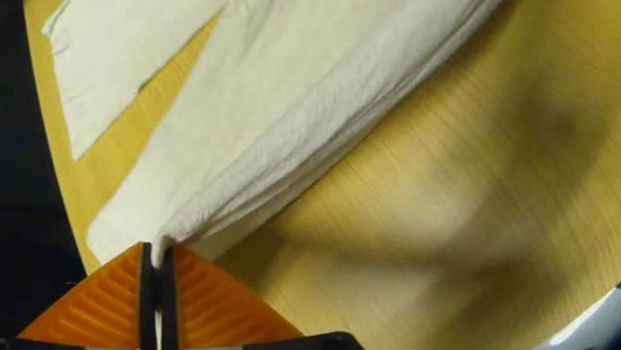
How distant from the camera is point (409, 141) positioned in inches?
7.22

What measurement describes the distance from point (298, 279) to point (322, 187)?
0.059m

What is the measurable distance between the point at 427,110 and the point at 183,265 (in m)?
0.135

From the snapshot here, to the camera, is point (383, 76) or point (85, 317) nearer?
point (85, 317)

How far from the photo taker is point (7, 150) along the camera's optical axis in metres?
0.551

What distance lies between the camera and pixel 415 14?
14.6 cm

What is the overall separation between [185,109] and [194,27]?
0.222ft

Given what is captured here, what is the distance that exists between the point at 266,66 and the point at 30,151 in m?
0.655

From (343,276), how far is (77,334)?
0.138m

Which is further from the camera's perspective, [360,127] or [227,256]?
[227,256]

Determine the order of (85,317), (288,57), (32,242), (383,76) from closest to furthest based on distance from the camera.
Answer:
(85,317), (383,76), (288,57), (32,242)

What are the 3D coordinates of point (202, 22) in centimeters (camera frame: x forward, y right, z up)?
(22.7, -6.9, 11.7)

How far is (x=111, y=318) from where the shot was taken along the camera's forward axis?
0.299 ft

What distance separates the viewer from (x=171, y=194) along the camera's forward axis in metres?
0.230

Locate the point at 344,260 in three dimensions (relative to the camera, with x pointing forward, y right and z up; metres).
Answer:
(0.196, 0.021, -0.051)

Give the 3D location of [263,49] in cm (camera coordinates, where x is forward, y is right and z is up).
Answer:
(20.5, -2.5, 8.2)

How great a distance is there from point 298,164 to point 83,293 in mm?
103

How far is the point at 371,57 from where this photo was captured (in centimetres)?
15.3

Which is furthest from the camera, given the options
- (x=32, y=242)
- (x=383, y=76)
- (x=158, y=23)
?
(x=32, y=242)

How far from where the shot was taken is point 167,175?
0.763 feet

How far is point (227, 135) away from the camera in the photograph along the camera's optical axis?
0.215 m

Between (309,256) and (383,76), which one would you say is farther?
(309,256)

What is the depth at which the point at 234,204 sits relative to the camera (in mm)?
158
